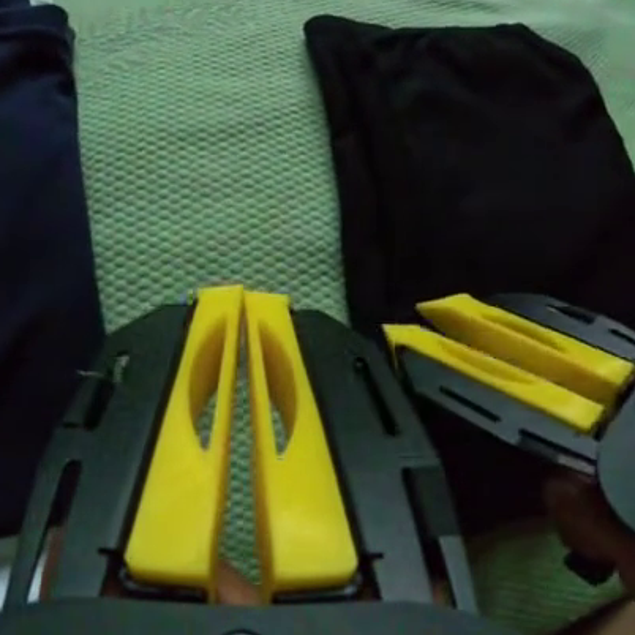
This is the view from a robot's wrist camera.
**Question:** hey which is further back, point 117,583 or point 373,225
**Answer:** Point 373,225

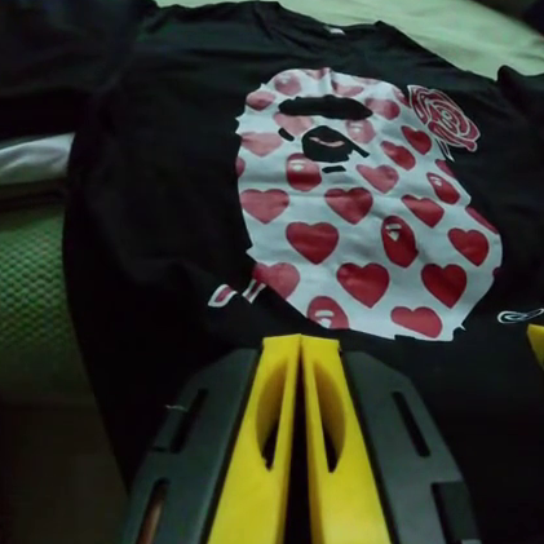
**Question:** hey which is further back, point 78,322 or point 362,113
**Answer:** Point 362,113

